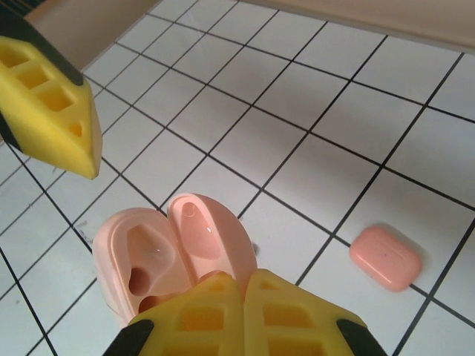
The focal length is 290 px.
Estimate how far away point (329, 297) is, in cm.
28.6
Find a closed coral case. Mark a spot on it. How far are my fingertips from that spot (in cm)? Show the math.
Where the fingertips would meet: at (243, 289), depth ≈ 9.3 cm
Closed coral case: at (387, 258), depth ≈ 26.9 cm
Ahead = object depth - fingertip depth = 26.9 - 9.3 = 17.6 cm
Right of the fingertips ≈ 13.6 cm
Down from the fingertips ≈ 3.7 cm
Total distance = √(ahead² + right² + down²) = √(17.6² + 13.6² + 3.7²) = 22.5 cm
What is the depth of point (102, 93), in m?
0.558
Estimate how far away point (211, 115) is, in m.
0.448
